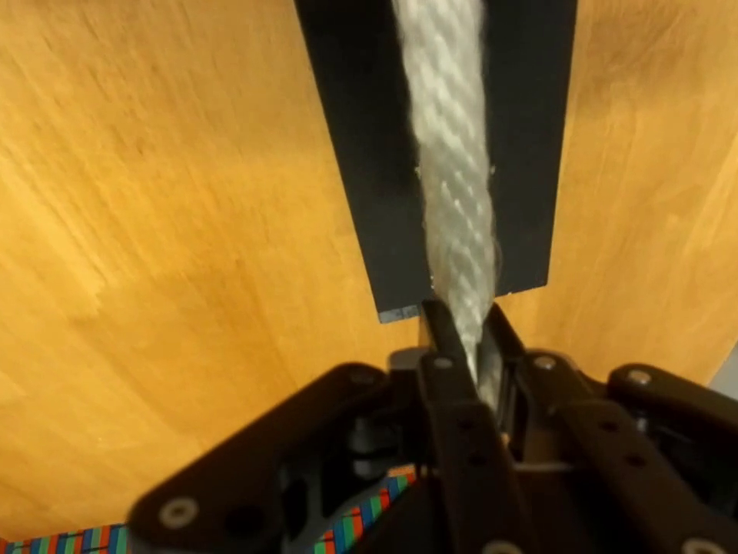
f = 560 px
Determine the distance from the spot at pixel (301, 458) to the spot at pixel (123, 137). Report lengths in m. Format: JSON
Answer: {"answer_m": 0.165}
farther from camera: the spot at pixel (108, 434) or the spot at pixel (660, 402)? Format: JSON
Answer: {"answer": "spot at pixel (108, 434)"}
Please tell me the depth of the spot at pixel (301, 458) as seen from the camera. Report lengths in m. Format: JSON
Answer: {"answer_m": 0.096}
the depth at the spot at pixel (531, 405), in m? Format: JSON
Answer: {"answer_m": 0.117}
Depth reading at the spot at pixel (123, 137), in m? Format: JSON
Answer: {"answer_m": 0.213}
How far is the spot at pixel (660, 402) away from the spot at pixel (178, 334), in m? Format: JSON
Answer: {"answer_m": 0.252}
Checking: how far is the spot at pixel (531, 405) from the spot at pixel (108, 434), in m? Format: JSON
Answer: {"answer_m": 0.342}
